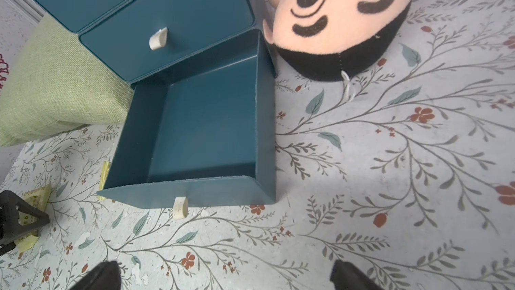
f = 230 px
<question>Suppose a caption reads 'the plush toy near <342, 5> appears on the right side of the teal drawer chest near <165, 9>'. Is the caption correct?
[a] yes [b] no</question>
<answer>a</answer>
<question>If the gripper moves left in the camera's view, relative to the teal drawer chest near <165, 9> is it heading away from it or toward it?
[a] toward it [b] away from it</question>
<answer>a</answer>
